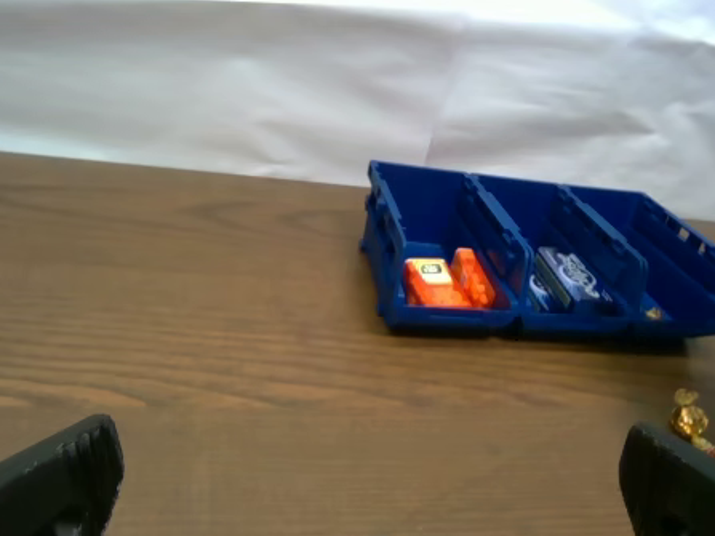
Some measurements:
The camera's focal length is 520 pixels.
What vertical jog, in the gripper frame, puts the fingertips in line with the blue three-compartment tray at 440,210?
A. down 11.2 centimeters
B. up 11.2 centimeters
A
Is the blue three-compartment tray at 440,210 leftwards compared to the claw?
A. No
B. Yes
A
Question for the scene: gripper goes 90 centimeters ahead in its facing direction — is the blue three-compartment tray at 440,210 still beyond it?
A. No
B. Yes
A
